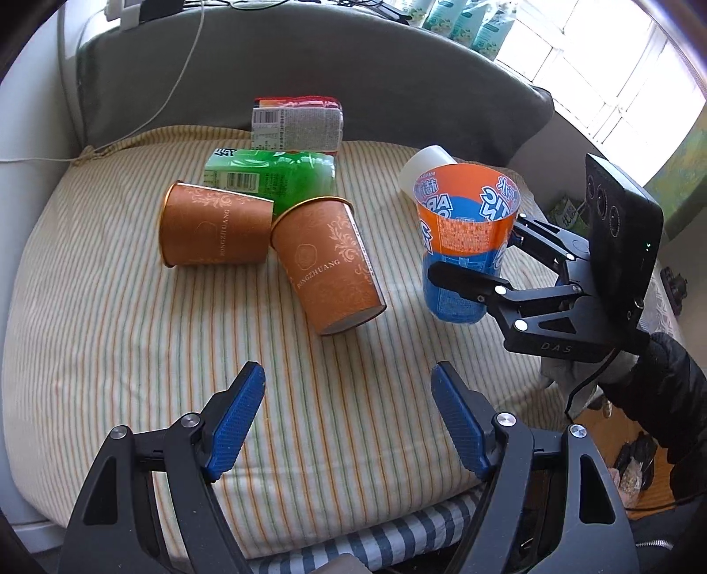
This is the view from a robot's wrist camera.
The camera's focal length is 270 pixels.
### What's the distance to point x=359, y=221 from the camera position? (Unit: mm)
270 mm

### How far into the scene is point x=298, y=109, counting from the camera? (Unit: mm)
226 mm

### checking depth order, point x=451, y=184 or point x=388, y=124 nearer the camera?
point x=451, y=184

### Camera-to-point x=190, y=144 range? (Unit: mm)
273 mm

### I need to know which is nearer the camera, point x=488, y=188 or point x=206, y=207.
point x=488, y=188

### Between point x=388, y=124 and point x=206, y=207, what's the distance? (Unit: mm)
330 mm

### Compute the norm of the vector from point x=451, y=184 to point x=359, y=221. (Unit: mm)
132 mm

